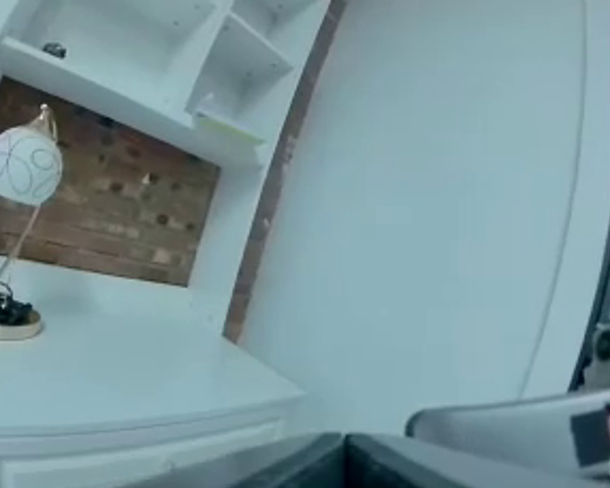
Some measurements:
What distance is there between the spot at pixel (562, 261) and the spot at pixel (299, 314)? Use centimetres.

83 centimetres

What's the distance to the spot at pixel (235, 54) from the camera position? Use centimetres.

94 centimetres

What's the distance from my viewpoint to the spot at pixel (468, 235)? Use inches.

32 inches

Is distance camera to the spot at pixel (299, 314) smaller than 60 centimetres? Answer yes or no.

no

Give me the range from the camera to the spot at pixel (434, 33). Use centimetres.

104 centimetres

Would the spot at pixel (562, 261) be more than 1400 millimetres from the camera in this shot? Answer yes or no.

no

